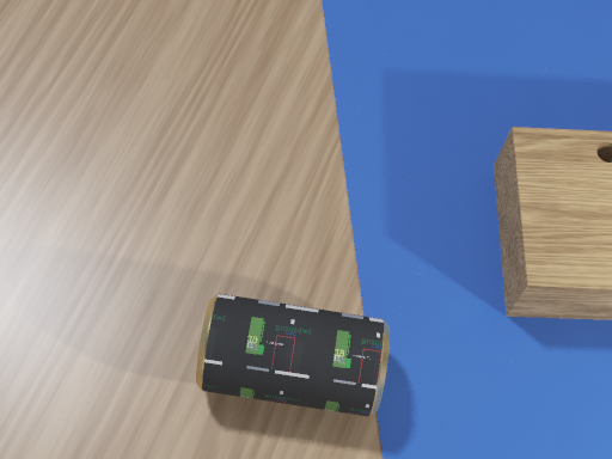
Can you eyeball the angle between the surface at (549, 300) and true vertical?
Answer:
0 deg.
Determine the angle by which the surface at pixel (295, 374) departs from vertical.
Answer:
49 deg.
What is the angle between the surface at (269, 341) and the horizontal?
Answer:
8 deg.
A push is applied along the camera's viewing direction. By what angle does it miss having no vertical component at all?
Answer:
64 deg.
